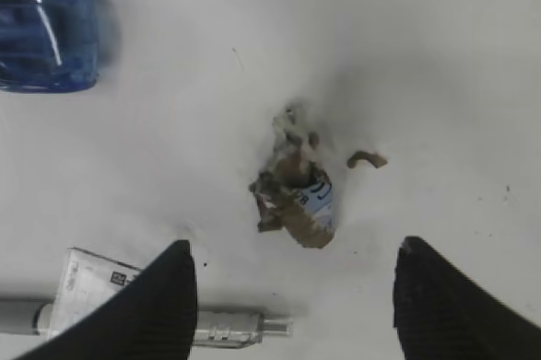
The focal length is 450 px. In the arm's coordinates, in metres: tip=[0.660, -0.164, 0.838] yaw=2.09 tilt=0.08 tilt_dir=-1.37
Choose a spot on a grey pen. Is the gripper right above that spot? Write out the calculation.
Grey pen: pixel (231, 329)
Going straight down, the gripper lands at: (295, 217)
Error right in the image ≈ -0.025 m
Error up in the image ≈ -0.055 m
Image right, in the arm's axes = (cos(yaw), sin(yaw)) = (cos(2.09), sin(2.09)) = (-0.496, 0.868)
Image up, in the arm's axes = (-sin(yaw), cos(yaw)) = (-0.868, -0.496)
Move = error right × image right + error up × image up = -0.025 × (-0.496, 0.868) + (-0.055) × (-0.868, -0.496) = (0.060, 0.006) m
Target = tip + move = (0.660, -0.164) + (0.060, 0.006) = (0.720, -0.158) m
Distance to move = √(0.060² + 0.006²) = 0.060 m
Lined up (within 0.02 m)? 0.060 ≥ 0.02, so no
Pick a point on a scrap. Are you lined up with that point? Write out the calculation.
Scrap: pixel (297, 194)
Going straight down, the gripper lands at: (295, 217)
Error right in the image ≈ 0.001 m
Error up in the image ≈ 0.008 m
Image right, in the arm's axes = (cos(yaw), sin(yaw)) = (cos(2.09), sin(2.09)) = (-0.496, 0.868)
Image up, in the arm's axes = (-sin(yaw), cos(yaw)) = (-0.868, -0.496)
Move = error right × image right + error up × image up = 0.001 × (-0.496, 0.868) + 0.008 × (-0.868, -0.496) = (-0.007, -0.003) m
Target = tip + move = (0.660, -0.164) + (-0.007, -0.003) = (0.653, -0.167) m
Distance to move = √((-0.007)² + (-0.003)²) = 0.008 m
Lined up (within 0.02 m)? 0.008 < 0.02, so yes
